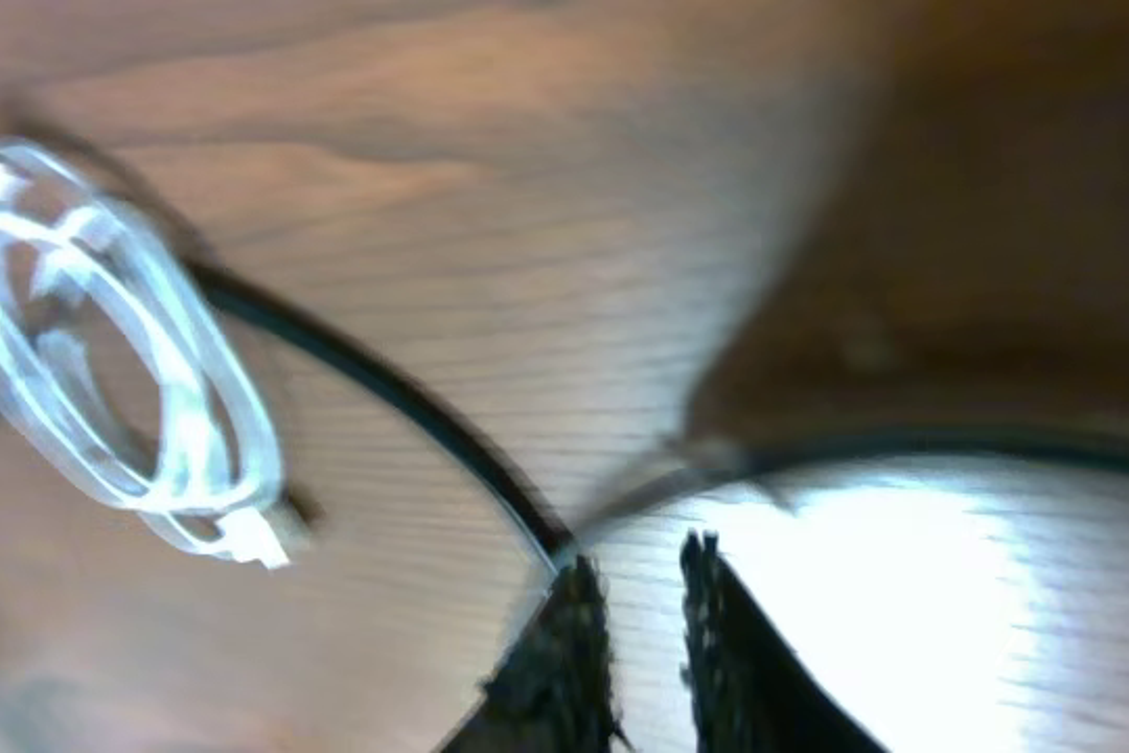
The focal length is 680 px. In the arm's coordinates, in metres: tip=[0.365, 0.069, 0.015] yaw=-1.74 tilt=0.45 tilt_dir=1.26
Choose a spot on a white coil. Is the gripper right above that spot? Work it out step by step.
White coil: pixel (109, 264)
Going straight down, the gripper lands at: (690, 524)
Gap right in the picture: about -0.147 m
Gap up in the picture: about 0.033 m
Picture right, in the arm's axes = (cos(yaw), sin(yaw)) = (cos(-1.74), sin(-1.74)) = (-0.168, -0.986)
Picture up, in the arm's axes = (-sin(yaw), cos(yaw)) = (0.986, -0.168)
Move = gap right * picture right + gap up * picture up = -0.147 * (-0.168, -0.986) + 0.033 * (0.986, -0.168) = (0.057, 0.139) m
Target = tip + move = (0.365, 0.069) + (0.057, 0.139) = (0.422, 0.208) m
Distance to move = sqrt(0.057^2 + 0.139^2) = 0.150 m
Lined up (within 0.02 m)? 0.150 >= 0.02, so no
